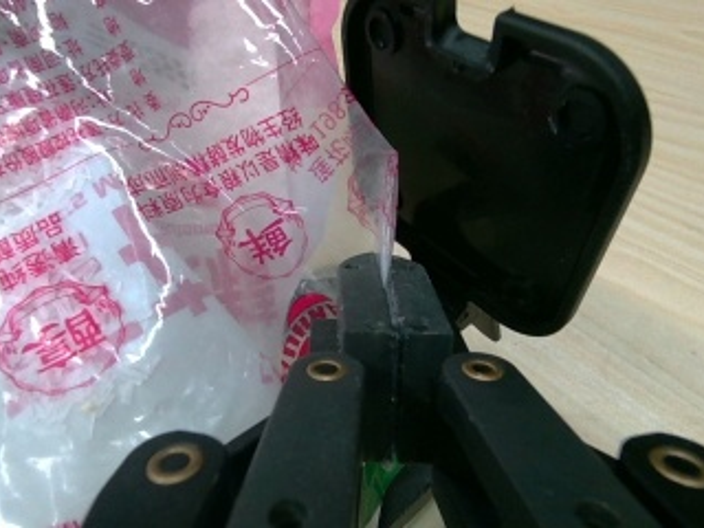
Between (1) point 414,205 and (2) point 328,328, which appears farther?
(1) point 414,205

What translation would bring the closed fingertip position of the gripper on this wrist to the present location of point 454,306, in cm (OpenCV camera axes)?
(2.3, 0.3, 2.0)

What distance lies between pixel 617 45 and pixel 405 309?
0.996 feet

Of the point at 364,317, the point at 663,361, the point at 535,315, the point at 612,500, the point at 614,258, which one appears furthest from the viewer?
the point at 614,258

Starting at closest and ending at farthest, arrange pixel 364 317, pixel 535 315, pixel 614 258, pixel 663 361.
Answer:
pixel 364 317
pixel 535 315
pixel 663 361
pixel 614 258

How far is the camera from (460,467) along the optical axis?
69mm

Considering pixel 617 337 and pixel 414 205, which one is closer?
pixel 414 205

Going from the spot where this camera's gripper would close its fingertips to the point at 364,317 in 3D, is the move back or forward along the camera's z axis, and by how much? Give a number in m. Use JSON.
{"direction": "back", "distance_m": 0.029}

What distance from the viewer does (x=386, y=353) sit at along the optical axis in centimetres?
8.1

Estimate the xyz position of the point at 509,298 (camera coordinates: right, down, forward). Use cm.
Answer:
(3.9, 0.8, 12.0)

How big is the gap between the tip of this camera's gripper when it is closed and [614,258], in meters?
0.165

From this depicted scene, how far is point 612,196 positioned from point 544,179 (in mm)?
13

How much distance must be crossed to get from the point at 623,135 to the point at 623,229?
0.601 ft

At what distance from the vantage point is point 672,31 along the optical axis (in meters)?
0.298

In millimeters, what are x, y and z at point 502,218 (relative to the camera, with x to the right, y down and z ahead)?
(33, -10, 107)

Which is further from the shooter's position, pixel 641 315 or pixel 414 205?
pixel 641 315

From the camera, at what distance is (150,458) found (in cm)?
5.8

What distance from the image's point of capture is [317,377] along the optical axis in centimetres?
7.2

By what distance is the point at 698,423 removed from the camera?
18.3 cm

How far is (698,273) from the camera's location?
21.4 centimetres

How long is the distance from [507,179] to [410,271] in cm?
2.7

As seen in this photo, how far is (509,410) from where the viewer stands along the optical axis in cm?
6.4

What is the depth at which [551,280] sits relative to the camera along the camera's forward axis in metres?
0.105

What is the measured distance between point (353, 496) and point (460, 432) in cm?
2.2

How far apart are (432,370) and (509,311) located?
0.049 m

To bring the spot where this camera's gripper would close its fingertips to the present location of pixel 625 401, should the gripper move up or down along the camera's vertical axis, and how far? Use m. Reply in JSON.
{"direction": "down", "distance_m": 0.046}

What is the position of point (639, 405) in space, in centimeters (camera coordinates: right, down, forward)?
(11.3, 5.6, 19.1)
